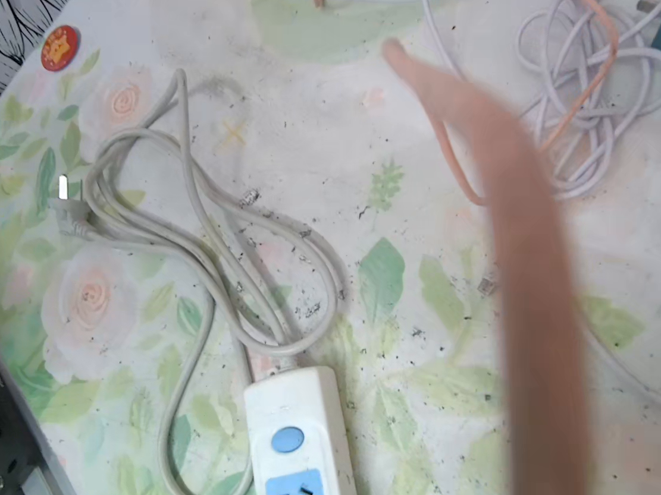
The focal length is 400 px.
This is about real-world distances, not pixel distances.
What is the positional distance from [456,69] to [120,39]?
1.111ft

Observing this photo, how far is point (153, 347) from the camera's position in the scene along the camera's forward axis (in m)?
0.30

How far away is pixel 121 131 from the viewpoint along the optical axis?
37.1 cm

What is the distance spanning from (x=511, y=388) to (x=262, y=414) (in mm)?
141

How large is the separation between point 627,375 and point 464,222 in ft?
0.38

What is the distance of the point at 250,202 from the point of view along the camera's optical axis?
0.31 m

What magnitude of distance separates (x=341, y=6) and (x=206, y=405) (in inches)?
11.90

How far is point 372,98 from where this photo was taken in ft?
0.99

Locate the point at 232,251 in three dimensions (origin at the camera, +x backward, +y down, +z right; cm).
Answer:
(-30.5, 0.5, -7.2)

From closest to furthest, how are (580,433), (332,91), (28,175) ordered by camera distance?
(580,433) → (332,91) → (28,175)

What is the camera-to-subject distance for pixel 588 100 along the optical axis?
244mm

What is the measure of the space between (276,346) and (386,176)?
0.13 metres

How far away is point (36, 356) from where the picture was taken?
1.135 ft

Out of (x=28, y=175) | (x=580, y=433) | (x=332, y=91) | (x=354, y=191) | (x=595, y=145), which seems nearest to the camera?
(x=580, y=433)

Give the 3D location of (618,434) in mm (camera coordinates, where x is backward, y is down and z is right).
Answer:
(-182, 87, 143)

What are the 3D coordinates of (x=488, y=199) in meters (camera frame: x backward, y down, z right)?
(-0.247, -0.026, 0.097)

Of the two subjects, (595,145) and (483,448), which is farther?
(595,145)

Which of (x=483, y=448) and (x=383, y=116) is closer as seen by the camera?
(x=483, y=448)

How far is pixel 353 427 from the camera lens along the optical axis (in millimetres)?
229

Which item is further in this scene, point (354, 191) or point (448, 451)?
point (354, 191)

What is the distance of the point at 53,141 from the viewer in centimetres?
43.0

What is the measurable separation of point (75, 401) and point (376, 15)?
366mm

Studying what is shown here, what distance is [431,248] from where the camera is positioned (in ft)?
0.82
